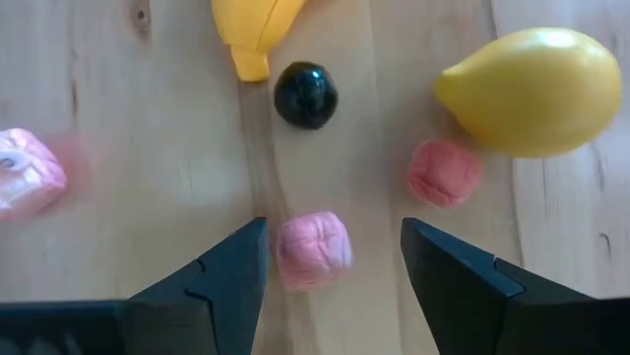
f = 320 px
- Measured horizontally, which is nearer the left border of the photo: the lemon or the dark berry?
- the dark berry
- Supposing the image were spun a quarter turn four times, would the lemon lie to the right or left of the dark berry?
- right
